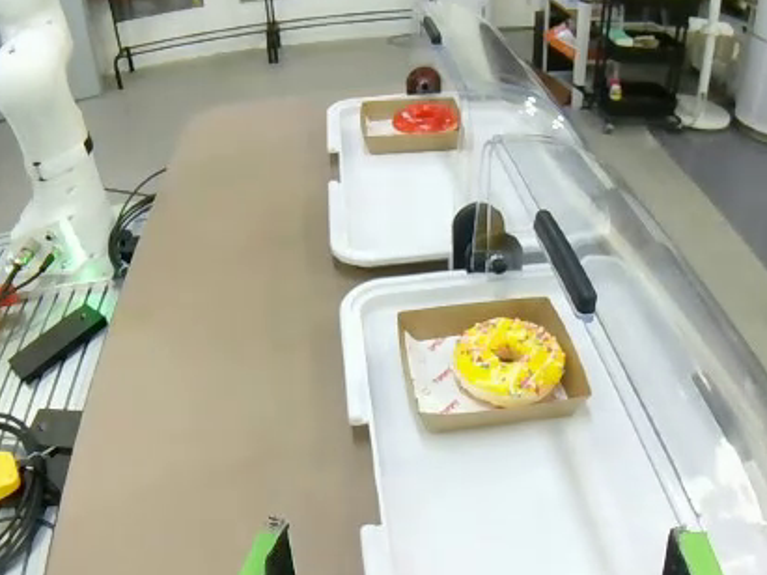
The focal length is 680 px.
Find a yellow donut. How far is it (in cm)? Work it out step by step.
Location: (510, 363)
Edge pixels: (454, 362), (564, 362)
Size in the image = 564 - 454 = 110 px
Physical size: about 9.1 cm
Depth = focal length * physical size / size in the image = 680 * 9.1 / 110 = 56.3 cm
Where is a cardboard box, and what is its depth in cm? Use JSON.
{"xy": [452, 320], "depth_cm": 61.7}
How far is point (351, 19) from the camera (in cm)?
398.9
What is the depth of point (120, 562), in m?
0.454
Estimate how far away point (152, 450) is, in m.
0.536
